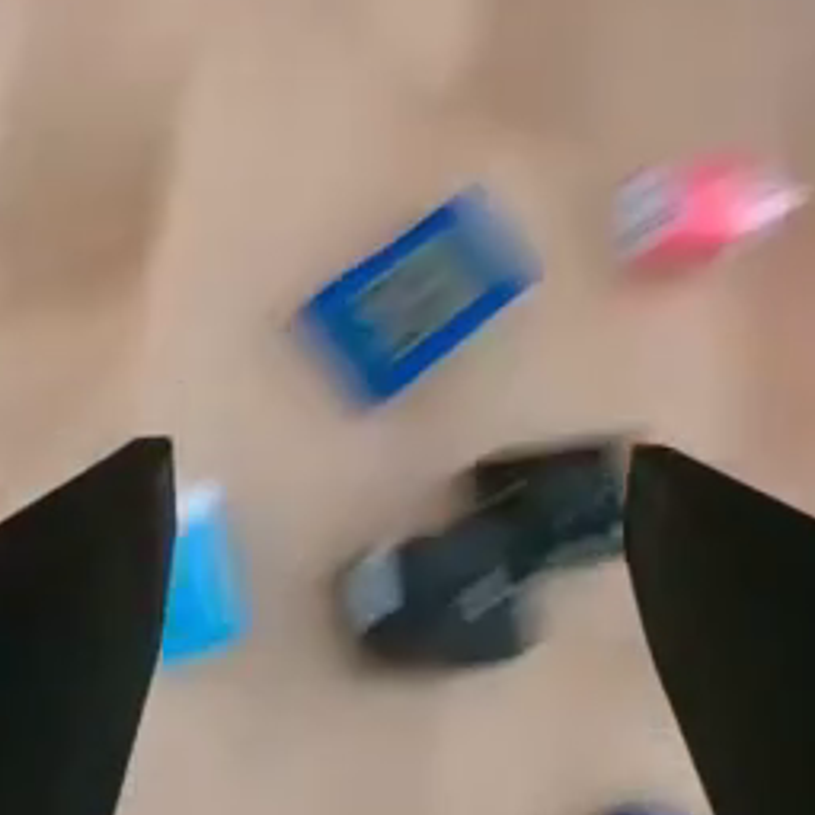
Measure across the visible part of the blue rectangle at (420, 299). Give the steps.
Actual size: about 3.5 cm
Opposite edges: (381, 246), (455, 346)
Size in the image = sqrt((455 - 381)^2 + (346 - 246)^2) = 124 px
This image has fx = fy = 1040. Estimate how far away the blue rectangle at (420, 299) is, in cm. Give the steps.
Distance = focal length * actual size / size in the image = 1040 * 3.5 / 124 = 29.4 cm
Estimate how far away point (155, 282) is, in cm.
27.8
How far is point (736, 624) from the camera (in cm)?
8.2
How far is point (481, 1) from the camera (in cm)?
36.1
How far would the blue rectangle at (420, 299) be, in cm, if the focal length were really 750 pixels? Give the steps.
Distance = focal length * actual size / size in the image = 750 * 3.5 / 124 = 21.2 cm
